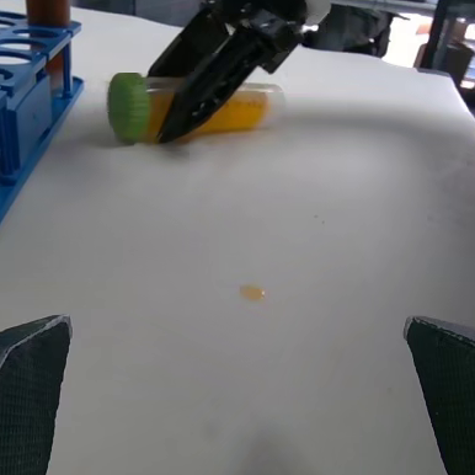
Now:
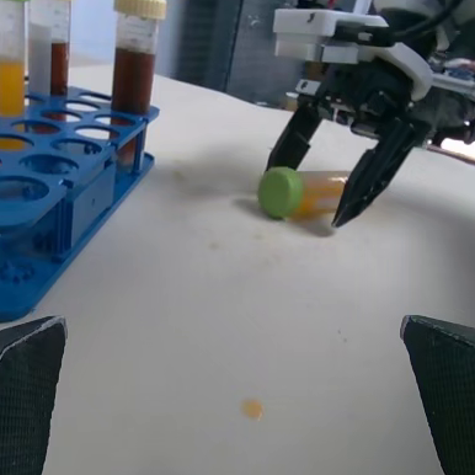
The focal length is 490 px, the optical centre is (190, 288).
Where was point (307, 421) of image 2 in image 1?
[307, 295]
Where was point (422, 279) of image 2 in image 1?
[378, 163]
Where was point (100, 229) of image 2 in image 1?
[44, 151]
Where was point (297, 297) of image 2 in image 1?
[265, 190]
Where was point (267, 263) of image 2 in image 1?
[227, 165]
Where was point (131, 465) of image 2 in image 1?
[144, 360]
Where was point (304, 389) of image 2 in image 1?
[296, 268]
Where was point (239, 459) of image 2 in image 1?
[252, 337]
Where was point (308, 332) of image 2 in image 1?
[285, 219]
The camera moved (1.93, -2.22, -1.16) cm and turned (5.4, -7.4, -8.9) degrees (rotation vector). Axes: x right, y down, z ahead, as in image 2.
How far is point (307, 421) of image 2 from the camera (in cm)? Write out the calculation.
Match in image 1: (307, 295)
Lens distortion: small
Corrected for the turn = (307, 295) rotated by (-5.4, 7.4, 8.9) degrees = (371, 367)
Shift in x = 371 - 307 = 64 px
Pixels from centre = 371 - 190 = 181 px
Depth = (focal length * move right - pixels from centre * move ahead) / shift = (490 * 1.93 - 181 * (-1.16)) / 64 = (945.7 - (-209.96)) / 64 = 1155.66 / 64 = 18.1 cm
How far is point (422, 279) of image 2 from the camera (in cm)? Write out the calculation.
Match in image 1: (378, 163)
Lens distortion: small
Corrected for the turn = (378, 163) rotated by (-5.4, 7.4, 8.9) degrees = (465, 242)
Shift in x = 465 - 422 = 43 px
Pixels from centre = 465 - 190 = 275 px
Depth = (focal length * move right - pixels from centre * move ahead) / shift = (490 * 1.93 - 275 * (-1.16)) / 43 = (945.7 - (-319)) / 43 = 1264.7 / 43 = 29.4 cm
